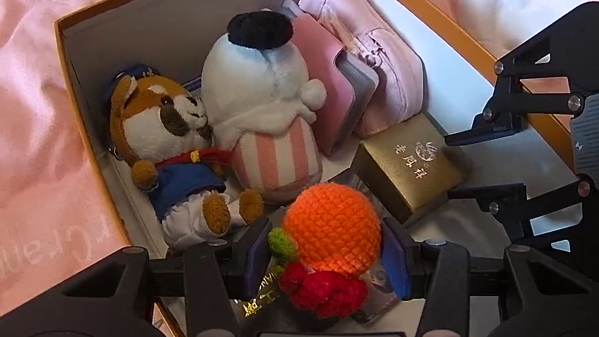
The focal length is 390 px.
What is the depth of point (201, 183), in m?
0.20
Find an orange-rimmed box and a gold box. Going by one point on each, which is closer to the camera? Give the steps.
Orange-rimmed box: at (166, 24), depth: about 21.1 cm
Gold box: at (404, 164), depth: about 23.8 cm
Compare the depths: 21.1 < 23.8
Closer to the camera: orange-rimmed box
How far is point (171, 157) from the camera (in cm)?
20.0
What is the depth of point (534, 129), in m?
0.20
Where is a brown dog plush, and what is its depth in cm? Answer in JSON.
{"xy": [160, 131], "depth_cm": 19.4}
